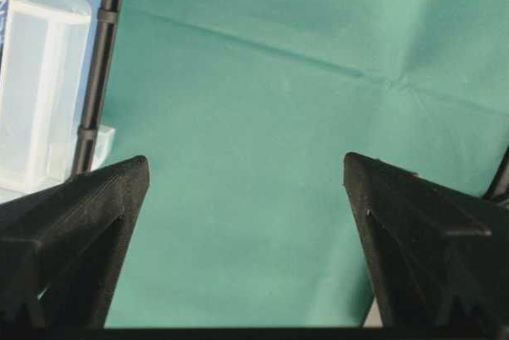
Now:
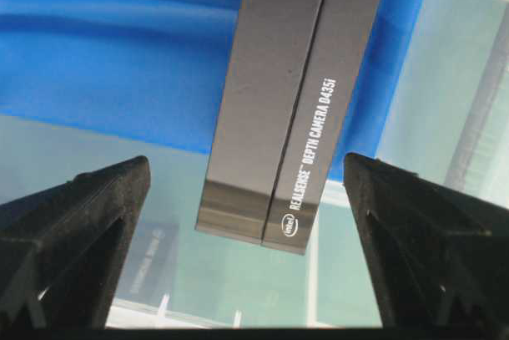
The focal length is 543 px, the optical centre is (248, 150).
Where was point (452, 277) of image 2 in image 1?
on the gripper
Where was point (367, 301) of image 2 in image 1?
hidden
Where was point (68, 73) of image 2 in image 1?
out of view
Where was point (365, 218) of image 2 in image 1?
on the gripper
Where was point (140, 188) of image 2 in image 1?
on the gripper
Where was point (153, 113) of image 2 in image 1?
out of view
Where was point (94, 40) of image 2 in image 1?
out of view
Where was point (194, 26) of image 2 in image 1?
out of view
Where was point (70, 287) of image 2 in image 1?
on the gripper
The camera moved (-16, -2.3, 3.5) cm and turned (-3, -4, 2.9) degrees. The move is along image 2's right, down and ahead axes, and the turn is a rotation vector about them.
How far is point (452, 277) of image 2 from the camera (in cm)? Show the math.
Match in image 1: it moves with the camera, so can't triangulate
Estimated depth: about 9.0 cm
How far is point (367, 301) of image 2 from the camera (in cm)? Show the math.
Match in image 1: hidden, so can't triangulate
Estimated depth: about 38.2 cm
